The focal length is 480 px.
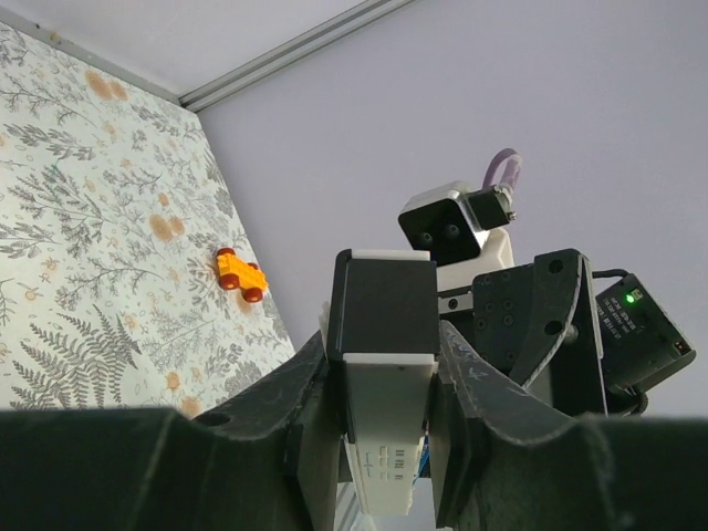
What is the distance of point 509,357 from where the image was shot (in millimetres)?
224

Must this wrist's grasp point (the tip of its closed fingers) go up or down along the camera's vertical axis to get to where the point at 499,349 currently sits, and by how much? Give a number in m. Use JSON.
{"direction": "down", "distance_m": 0.021}

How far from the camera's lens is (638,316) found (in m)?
0.253

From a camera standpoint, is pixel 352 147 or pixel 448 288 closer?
pixel 448 288

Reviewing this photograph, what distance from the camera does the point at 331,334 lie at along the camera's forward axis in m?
0.099

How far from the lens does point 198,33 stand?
0.744 m

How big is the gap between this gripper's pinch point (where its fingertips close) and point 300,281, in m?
0.754

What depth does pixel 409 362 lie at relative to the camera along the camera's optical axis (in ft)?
0.313

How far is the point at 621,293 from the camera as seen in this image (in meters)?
0.264

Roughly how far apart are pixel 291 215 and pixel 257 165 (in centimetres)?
11.4

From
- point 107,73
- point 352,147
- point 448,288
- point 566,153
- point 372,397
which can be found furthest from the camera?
point 352,147

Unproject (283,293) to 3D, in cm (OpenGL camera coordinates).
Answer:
(-12.8, -5.3, -90.3)

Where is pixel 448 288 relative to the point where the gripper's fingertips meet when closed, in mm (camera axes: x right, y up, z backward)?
(44, 7, -127)

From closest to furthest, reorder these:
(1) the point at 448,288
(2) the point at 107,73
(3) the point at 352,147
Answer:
1. (1) the point at 448,288
2. (2) the point at 107,73
3. (3) the point at 352,147

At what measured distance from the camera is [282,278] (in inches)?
35.53

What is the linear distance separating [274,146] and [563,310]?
77.6 cm

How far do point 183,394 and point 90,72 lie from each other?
1.419 ft

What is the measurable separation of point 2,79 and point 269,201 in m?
0.446

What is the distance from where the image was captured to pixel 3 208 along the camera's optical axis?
44.5 centimetres

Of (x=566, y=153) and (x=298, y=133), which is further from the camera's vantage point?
(x=298, y=133)

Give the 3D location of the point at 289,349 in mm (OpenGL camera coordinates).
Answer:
(-112, -148, -853)

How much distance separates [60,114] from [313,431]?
0.613 metres

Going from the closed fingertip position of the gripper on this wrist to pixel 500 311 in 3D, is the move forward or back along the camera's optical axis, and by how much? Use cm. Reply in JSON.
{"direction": "forward", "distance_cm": 8.6}

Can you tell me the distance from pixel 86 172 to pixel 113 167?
5.1 cm

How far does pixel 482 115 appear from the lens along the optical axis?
0.802m

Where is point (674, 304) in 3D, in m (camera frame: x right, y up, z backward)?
(0.529, -0.065, -0.734)

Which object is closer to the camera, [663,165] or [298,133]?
[663,165]
